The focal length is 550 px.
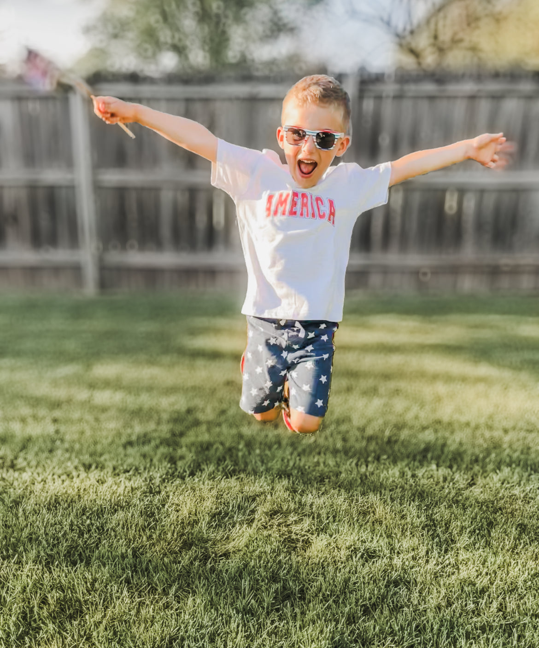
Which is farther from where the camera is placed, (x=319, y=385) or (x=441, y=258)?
(x=441, y=258)

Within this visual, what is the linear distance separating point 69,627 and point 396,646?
94cm

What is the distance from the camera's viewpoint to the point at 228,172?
95.8 inches

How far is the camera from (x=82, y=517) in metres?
2.13

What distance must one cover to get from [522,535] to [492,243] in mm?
5741

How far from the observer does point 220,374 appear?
12.9ft

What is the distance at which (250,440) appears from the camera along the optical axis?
2859 mm

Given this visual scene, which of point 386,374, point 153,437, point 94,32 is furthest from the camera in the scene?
point 94,32

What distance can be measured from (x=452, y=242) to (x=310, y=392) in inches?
208

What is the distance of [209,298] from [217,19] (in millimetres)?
12876

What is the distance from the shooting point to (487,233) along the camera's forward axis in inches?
280

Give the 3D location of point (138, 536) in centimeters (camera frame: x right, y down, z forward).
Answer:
(-48, 78, 201)

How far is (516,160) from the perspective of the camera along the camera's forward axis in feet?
23.0

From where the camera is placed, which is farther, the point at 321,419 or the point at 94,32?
the point at 94,32

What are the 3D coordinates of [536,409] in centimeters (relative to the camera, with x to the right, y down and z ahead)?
(165, 53, 338)

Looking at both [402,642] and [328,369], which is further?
[328,369]

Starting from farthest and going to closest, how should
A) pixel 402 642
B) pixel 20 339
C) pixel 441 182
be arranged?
pixel 441 182, pixel 20 339, pixel 402 642

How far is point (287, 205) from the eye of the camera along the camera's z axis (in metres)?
2.39

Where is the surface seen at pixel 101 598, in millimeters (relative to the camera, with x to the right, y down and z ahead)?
(-526, 857, 1708)

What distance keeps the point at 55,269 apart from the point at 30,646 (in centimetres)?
639

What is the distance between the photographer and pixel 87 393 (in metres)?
3.57

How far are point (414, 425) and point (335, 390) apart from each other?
67cm

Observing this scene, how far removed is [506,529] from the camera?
6.92 ft
